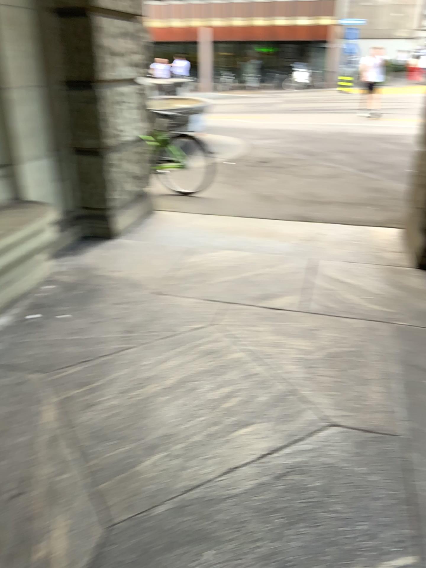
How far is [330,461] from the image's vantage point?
1.86 m

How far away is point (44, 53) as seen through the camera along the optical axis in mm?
3426

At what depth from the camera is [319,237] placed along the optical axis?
4.25m

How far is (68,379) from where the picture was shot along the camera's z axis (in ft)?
7.62

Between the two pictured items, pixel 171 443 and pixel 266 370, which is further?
pixel 266 370

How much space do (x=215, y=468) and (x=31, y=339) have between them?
1364 mm

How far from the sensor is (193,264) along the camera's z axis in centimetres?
366

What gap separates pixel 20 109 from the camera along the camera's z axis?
342 cm

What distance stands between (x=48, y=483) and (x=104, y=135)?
295 centimetres

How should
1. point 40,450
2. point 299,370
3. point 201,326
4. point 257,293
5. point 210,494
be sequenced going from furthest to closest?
point 257,293 → point 201,326 → point 299,370 → point 40,450 → point 210,494

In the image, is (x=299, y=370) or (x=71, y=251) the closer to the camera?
(x=299, y=370)

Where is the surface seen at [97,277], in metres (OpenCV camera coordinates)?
(-0.82, 0.00, 3.41)

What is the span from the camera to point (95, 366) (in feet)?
7.97

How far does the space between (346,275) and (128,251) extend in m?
1.74

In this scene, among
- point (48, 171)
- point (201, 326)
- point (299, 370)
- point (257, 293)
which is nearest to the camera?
point (299, 370)

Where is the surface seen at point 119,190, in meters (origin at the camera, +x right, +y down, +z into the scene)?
(-0.81, -0.77, 4.18)

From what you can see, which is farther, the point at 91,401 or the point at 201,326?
the point at 201,326

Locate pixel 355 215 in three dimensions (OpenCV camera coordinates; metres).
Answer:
(1.44, -0.63, 4.78)

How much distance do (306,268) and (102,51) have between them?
2.30 meters

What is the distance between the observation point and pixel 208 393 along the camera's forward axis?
225 cm

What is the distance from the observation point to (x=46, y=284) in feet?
10.8

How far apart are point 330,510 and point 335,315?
1.43 meters

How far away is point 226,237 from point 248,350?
72.6 inches
